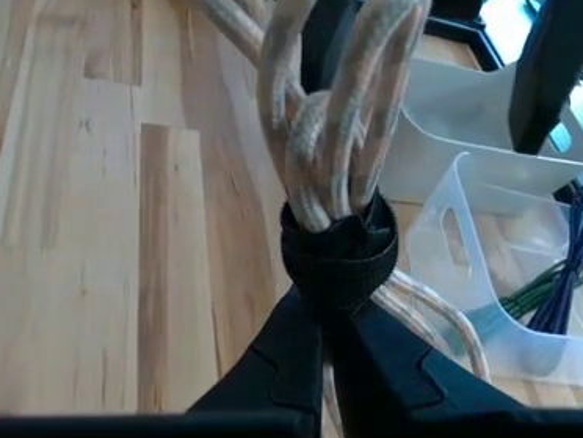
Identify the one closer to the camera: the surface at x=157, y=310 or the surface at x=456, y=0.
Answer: the surface at x=456, y=0
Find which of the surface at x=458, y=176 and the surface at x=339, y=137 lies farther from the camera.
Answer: the surface at x=458, y=176
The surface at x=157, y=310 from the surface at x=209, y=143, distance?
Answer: approx. 14.6 cm
